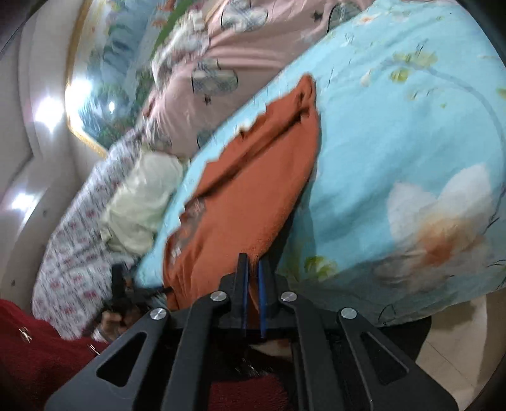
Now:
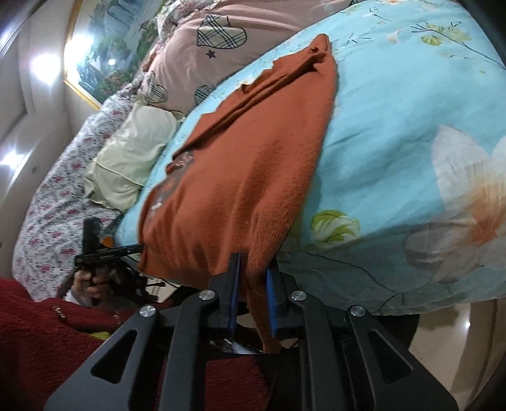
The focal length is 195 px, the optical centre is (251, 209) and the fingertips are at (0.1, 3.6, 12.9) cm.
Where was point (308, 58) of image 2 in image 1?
[295, 108]
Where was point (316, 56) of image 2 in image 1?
[302, 108]
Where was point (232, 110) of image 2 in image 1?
[235, 160]
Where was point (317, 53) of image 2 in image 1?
[303, 104]
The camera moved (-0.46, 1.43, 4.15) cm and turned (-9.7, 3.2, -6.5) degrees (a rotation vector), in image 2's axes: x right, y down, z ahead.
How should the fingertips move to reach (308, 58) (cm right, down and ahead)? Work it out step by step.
In image 1: (295, 108)
Lens distortion: too large to triangulate
Depth by eye ≈ 17.6 cm
Right of the camera ≈ 6.8 cm
Down from the camera ≈ -18.2 cm
From the fingertips = (right, down, depth) − fingertips = (6.8, -18.2, 17.6) − (0.1, 3.6, 12.9) = (6.7, -21.8, 4.7) cm
Between the fingers? no
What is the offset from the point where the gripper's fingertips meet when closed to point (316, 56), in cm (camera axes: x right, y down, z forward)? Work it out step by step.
In image 1: (302, 108)
Lens distortion: too large to triangulate
Depth by eye ≈ 16.7 cm
Right of the camera ≈ 7.6 cm
Down from the camera ≈ -17.9 cm
From the fingertips = (right, down, depth) − fingertips = (7.6, -17.9, 16.7) − (0.1, 3.6, 12.9) = (7.5, -21.5, 3.8) cm
Between the fingers? no
